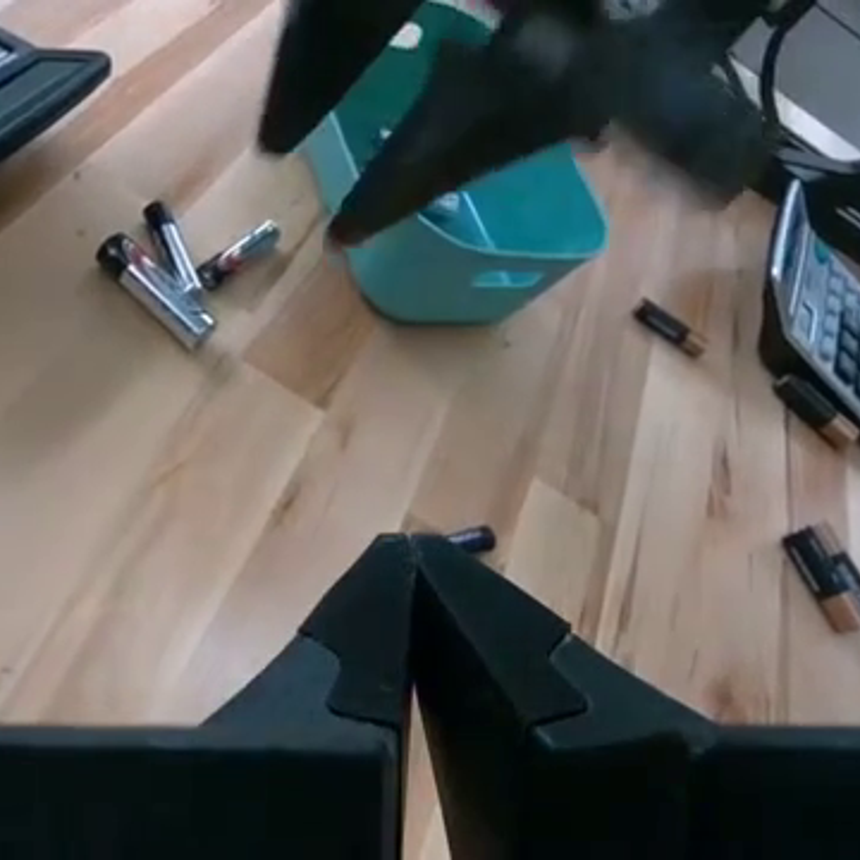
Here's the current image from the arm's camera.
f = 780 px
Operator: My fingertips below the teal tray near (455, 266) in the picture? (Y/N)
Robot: Y.
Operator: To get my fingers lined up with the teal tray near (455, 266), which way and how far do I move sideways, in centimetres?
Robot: The sideways correction needed to align the end effector with the teal tray near (455, 266) is 3.0 centimetres to the right.
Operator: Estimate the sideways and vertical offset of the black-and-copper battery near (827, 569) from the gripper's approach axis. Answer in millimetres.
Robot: The in-plane displacement from the gripper axis to the black-and-copper battery near (827, 569) amounts to 209 millimetres to the right and 121 millimetres down.
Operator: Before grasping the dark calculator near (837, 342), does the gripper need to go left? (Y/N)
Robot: N
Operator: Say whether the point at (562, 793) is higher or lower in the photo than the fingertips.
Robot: In the photo, the point at (562, 793) appears lower than the fingertips.
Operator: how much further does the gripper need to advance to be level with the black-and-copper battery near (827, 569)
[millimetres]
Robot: The along-axis distance from the fingertips to the black-and-copper battery near (827, 569) works out to 214 millimetres.
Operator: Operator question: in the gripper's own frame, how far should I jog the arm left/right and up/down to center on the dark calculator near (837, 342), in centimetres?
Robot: The alignment correction needed for the dark calculator near (837, 342) in gripper coordinates is 26.5 centimetres to the right and 4.2 centimetres down.
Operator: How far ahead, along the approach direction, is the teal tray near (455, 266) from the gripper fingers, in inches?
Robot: Moving straight along its axis, the tool tip reaches the level of the teal tray near (455, 266) after 8.1 inches.
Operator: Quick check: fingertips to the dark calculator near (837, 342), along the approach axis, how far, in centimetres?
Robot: Projected onto the approach axis, the distance from the fingertips to the dark calculator near (837, 342) comes to 33.1 centimetres.
